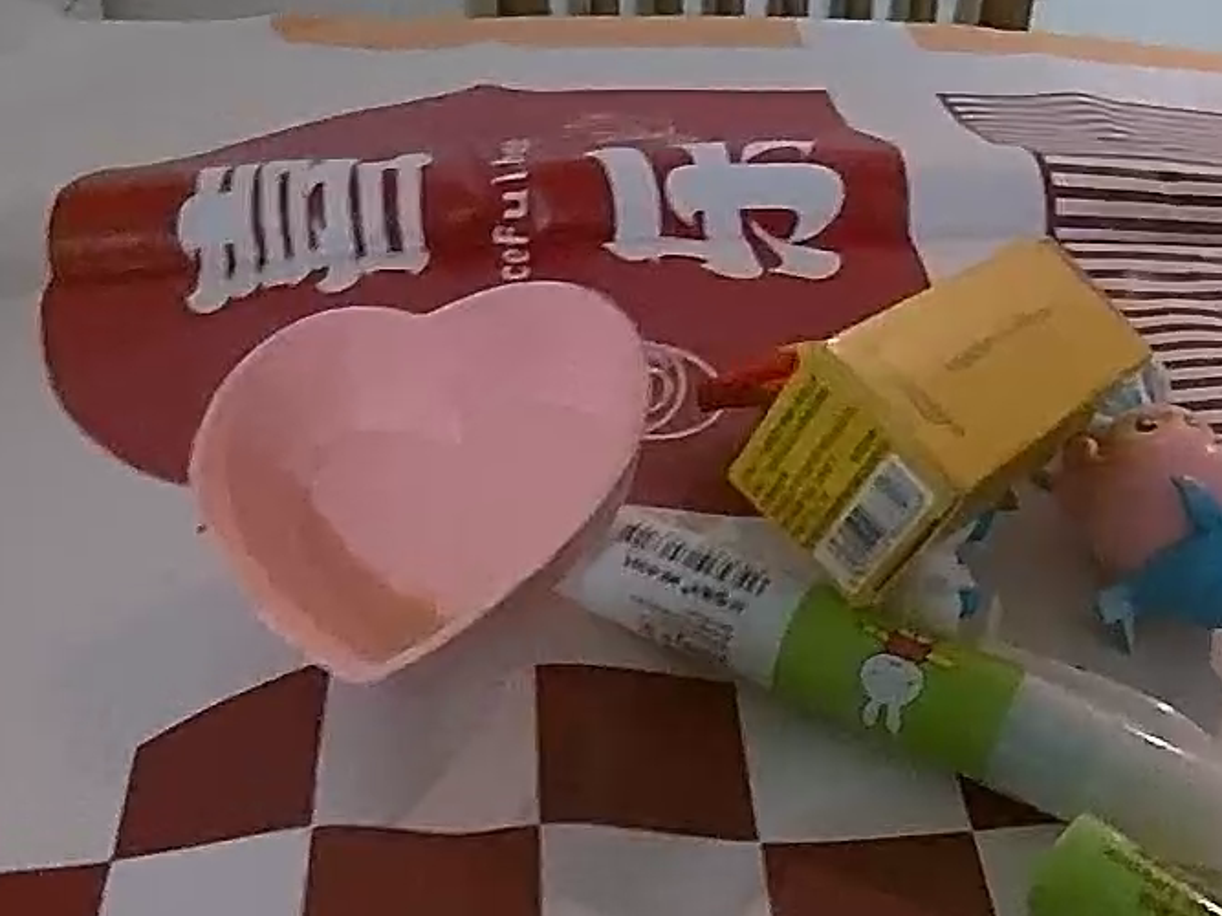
Query: The yellow carton width in cm?
Result: 3.2 cm.
